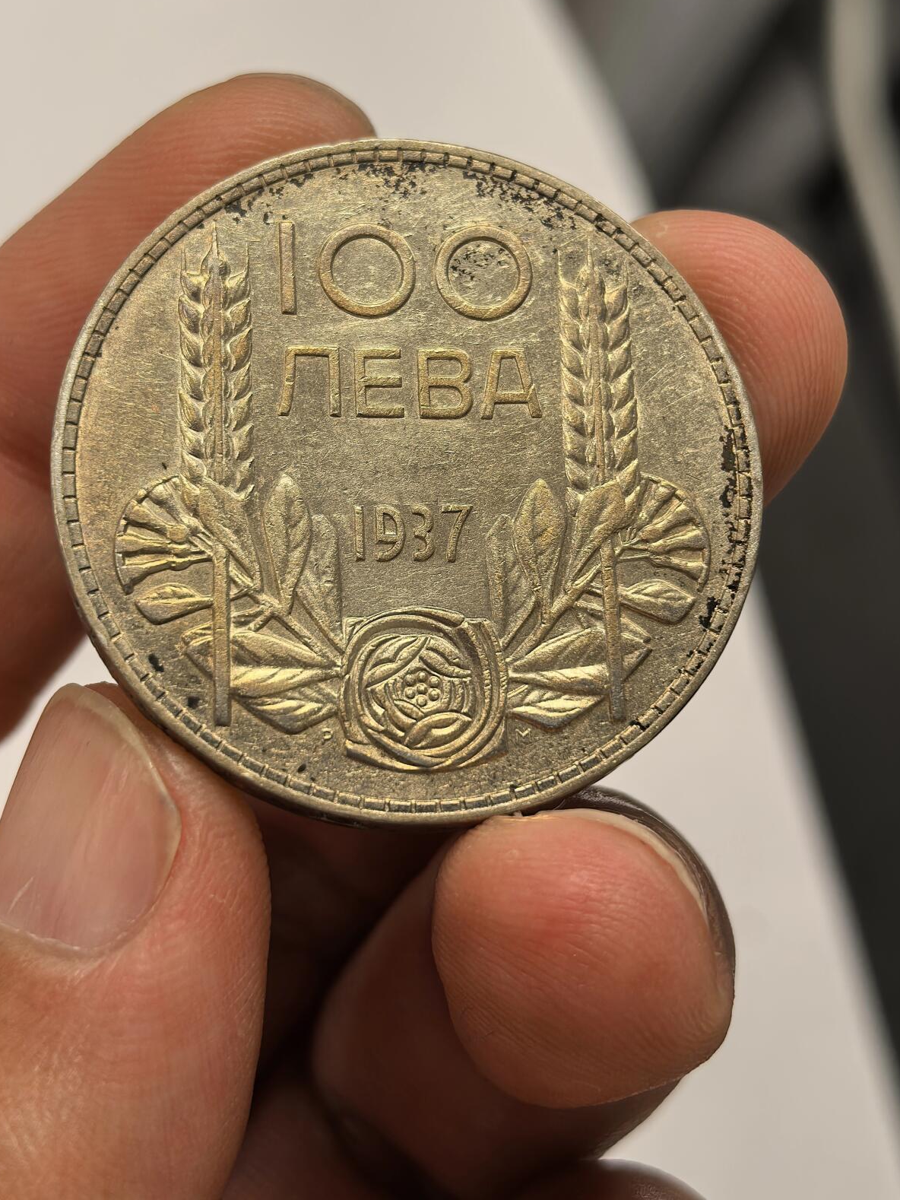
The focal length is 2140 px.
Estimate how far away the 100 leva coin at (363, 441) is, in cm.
10.2
